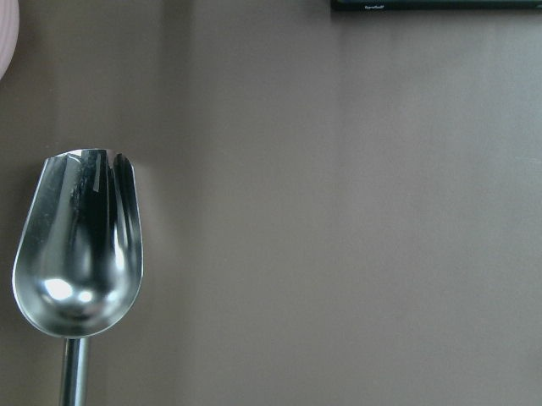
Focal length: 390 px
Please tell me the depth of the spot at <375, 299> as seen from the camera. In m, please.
Close to 0.342 metres.
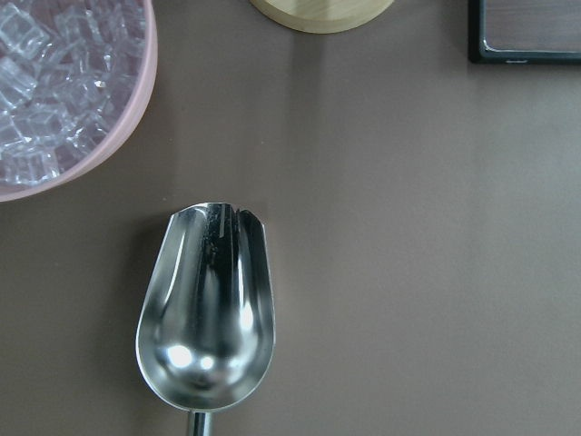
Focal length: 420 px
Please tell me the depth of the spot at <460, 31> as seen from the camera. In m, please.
Close to 0.332 metres.
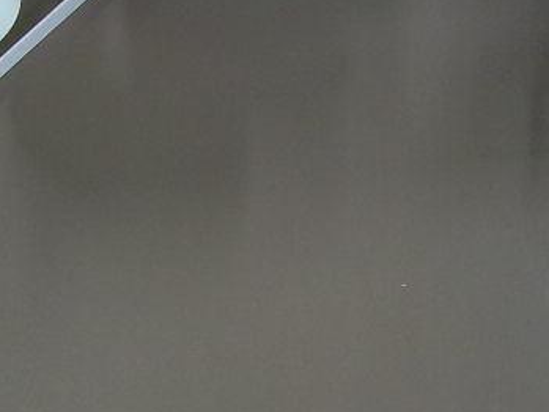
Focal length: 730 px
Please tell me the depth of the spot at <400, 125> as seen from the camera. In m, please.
Close to 0.383 metres.
